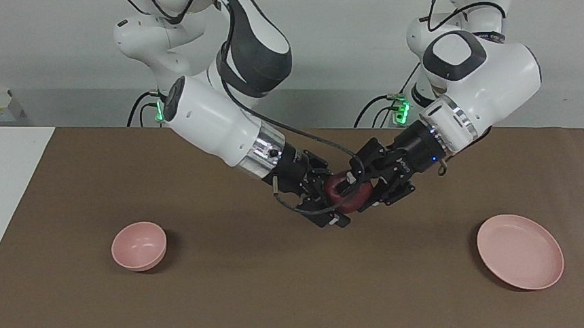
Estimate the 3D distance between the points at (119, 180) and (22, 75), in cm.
113.0
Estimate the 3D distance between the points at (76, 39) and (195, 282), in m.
1.31
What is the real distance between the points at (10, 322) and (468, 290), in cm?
99.6
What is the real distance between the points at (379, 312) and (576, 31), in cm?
157.4
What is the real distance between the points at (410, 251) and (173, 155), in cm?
69.0
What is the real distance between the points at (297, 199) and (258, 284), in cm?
25.9
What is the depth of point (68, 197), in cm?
108.1
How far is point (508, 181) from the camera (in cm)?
112.3
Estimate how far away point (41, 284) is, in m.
0.94
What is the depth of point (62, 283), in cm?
93.9
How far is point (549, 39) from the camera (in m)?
1.75
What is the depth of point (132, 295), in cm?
92.2
